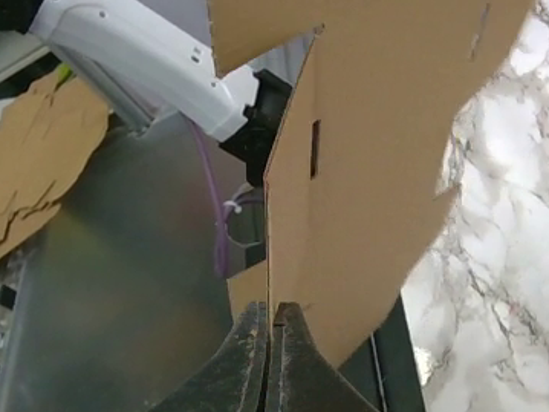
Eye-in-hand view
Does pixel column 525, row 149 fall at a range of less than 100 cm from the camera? yes
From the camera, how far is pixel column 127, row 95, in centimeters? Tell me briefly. Measured from the camera, pixel column 127, row 95 is 87.4 cm away.
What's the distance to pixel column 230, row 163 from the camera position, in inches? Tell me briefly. The depth of pixel column 230, row 163 is 30.9 in.
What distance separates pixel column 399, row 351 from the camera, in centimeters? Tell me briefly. The estimated depth of pixel column 399, row 351 from the camera is 52.1 cm.
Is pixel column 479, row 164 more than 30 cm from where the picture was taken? yes
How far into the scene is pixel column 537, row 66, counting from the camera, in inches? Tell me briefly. Looking through the camera, pixel column 537, row 66 is about 24.4 in away.
